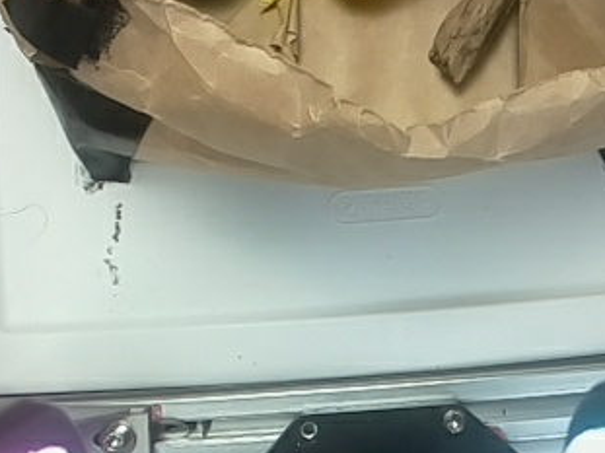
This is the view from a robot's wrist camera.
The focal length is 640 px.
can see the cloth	No.
depth of point x=337, y=78	11.3 inches.
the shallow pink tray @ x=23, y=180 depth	Shallow pink tray not found.
white tray (x, y)	x=376, y=286
